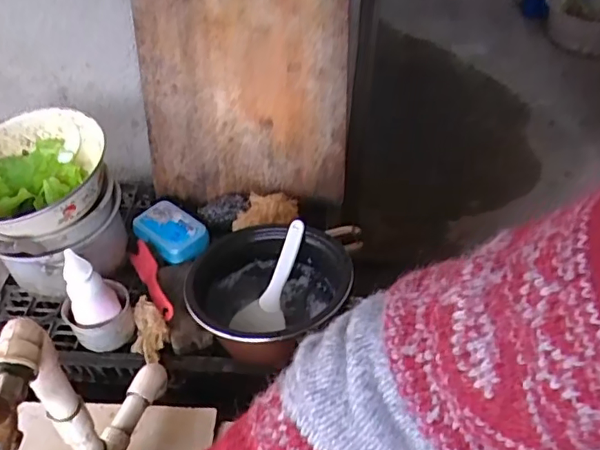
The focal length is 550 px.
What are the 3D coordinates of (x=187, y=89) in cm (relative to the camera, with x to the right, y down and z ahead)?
(-16.9, -20.2, 82.6)

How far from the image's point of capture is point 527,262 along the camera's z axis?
0.801ft

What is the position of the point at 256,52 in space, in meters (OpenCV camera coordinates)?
(-0.065, -0.253, 0.818)

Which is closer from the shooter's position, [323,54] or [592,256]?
[592,256]

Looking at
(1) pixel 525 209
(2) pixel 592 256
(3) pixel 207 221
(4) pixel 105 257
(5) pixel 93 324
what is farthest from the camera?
(1) pixel 525 209

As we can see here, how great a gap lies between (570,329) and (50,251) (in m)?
0.634

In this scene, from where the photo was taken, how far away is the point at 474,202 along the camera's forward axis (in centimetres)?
136.5

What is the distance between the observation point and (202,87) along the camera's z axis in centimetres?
82.8

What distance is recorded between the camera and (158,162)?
2.907ft

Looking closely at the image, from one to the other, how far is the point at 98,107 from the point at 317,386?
80.3cm

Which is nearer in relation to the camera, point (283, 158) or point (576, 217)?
point (576, 217)

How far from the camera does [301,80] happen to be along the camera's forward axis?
852 mm

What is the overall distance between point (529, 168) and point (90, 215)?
1100 millimetres

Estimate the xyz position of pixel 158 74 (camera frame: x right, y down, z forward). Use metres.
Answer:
(-0.210, -0.221, 0.816)

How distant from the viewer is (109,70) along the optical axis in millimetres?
892

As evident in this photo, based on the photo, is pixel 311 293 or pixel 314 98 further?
pixel 314 98

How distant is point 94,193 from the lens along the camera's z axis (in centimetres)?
69.2

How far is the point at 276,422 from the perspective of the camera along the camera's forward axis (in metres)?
0.315

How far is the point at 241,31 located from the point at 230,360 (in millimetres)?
464

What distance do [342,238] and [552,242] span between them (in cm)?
55.7

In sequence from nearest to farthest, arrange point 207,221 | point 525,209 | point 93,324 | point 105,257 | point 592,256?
point 592,256, point 93,324, point 105,257, point 207,221, point 525,209

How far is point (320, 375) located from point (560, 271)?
0.465 feet

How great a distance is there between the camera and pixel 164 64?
807 mm
